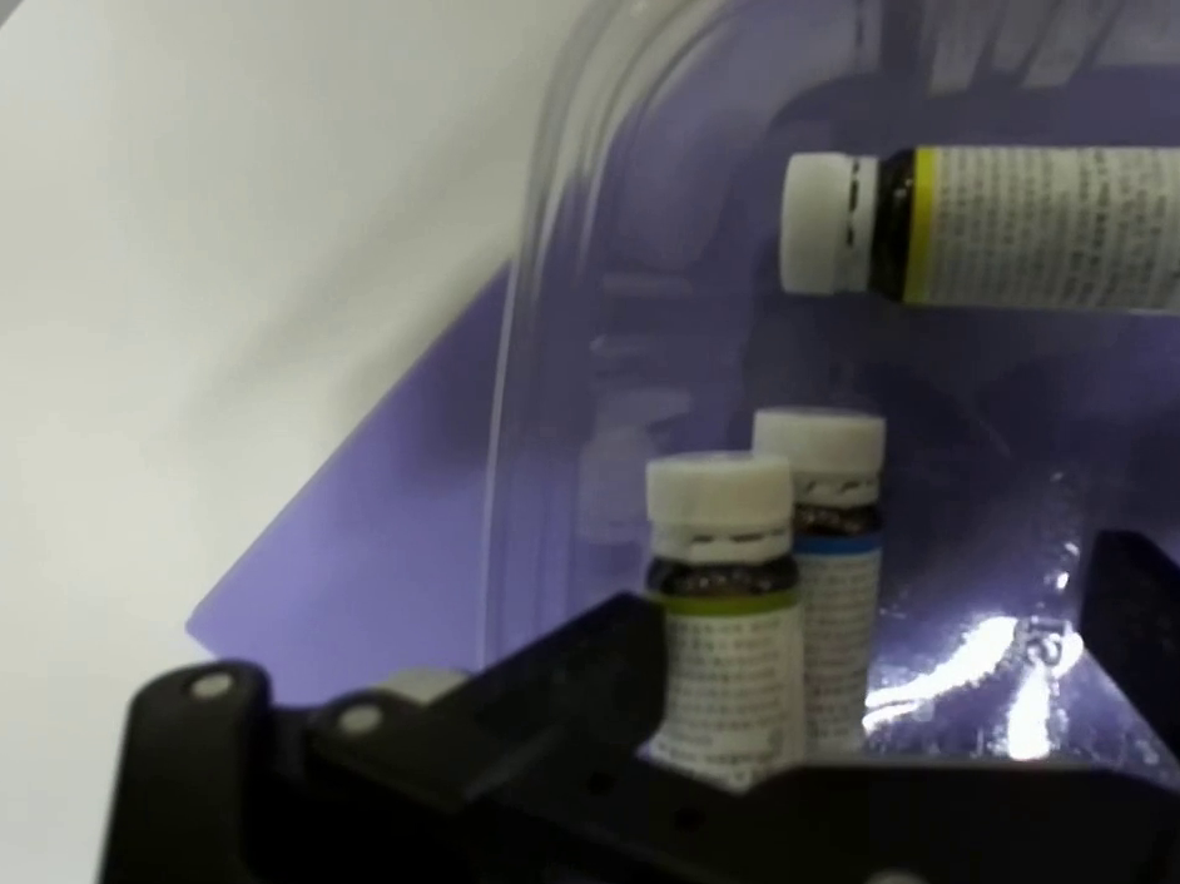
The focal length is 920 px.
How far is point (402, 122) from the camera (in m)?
0.163
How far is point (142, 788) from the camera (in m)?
0.087
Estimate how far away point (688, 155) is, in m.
0.163
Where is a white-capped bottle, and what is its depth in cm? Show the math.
Location: (722, 574)
Edge pixels: (667, 622), (801, 620)
Apparent size = √((801 − 667)² + (622 − 620)²) = 134 px
Physical size ≈ 2.1 cm
Distance = focal length × physical size / apparent size = 920 × 2.1 / 134 = 14.4 cm
